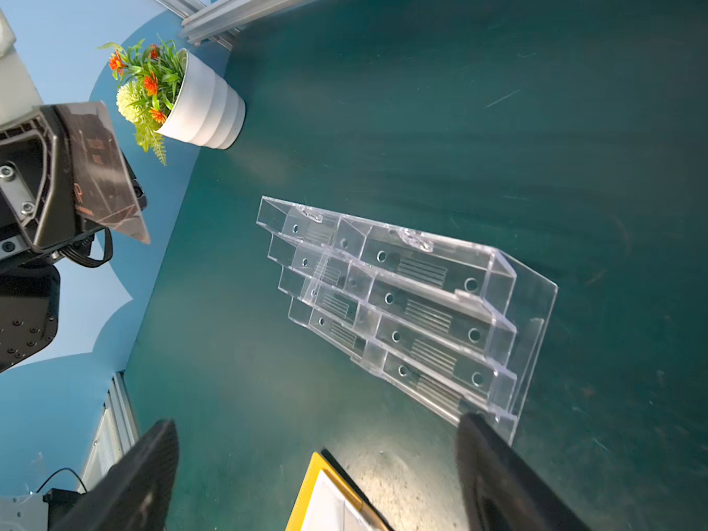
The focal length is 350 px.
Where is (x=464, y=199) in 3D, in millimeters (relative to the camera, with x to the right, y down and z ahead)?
(84, -50, 288)

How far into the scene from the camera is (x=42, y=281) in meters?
0.24

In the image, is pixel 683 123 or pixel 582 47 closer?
pixel 683 123

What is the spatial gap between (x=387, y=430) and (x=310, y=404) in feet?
0.29

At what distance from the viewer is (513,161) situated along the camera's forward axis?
269 millimetres

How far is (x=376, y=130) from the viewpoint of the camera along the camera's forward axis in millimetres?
361

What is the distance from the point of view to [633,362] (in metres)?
0.21

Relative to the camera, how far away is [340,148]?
15.42 inches

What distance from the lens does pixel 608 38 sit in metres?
0.24

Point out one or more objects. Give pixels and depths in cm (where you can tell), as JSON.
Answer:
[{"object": "held card", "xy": [98, 175], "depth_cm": 14.2}, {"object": "clear acrylic tiered stand", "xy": [406, 300]}]

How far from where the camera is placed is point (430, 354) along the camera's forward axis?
0.930 ft

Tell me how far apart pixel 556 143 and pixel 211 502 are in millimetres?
498

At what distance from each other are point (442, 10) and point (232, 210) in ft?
1.22

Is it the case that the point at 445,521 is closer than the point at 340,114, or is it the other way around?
the point at 445,521

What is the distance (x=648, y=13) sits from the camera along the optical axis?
0.23 metres

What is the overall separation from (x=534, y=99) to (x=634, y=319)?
0.15 metres

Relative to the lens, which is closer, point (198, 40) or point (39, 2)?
point (39, 2)

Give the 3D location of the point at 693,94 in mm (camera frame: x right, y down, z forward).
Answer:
(184, -89, 214)
